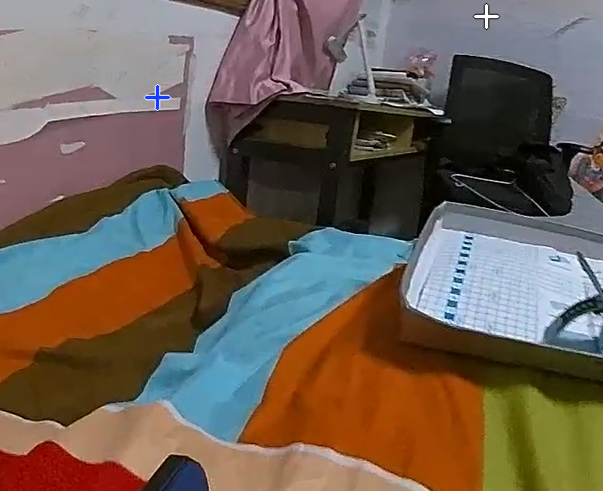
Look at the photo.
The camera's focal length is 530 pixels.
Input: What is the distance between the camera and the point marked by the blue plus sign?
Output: 117.4 cm
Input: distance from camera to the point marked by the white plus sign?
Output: 211.0 cm
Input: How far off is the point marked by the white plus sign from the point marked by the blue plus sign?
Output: 161.7 cm
